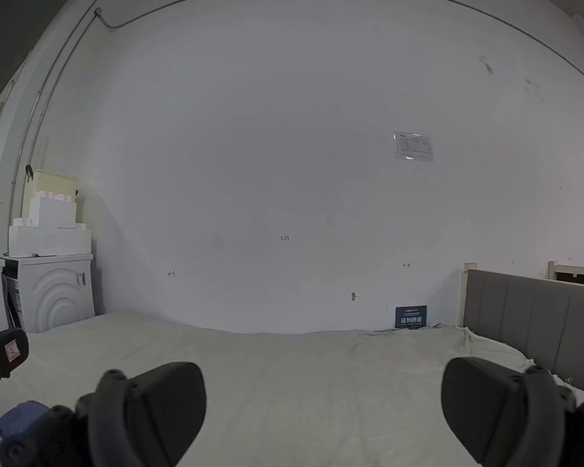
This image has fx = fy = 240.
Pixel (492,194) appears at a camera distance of 1.069 meters.
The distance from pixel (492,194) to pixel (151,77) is 2.414 meters.
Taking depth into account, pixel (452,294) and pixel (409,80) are 1.285 meters apart.
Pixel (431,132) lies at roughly 1.131 meters from the camera.
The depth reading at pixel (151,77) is 1.360 meters.
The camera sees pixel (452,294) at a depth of 1.067 meters.
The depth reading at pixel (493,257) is 1.047 meters.
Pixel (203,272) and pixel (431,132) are 1.471 meters apart.
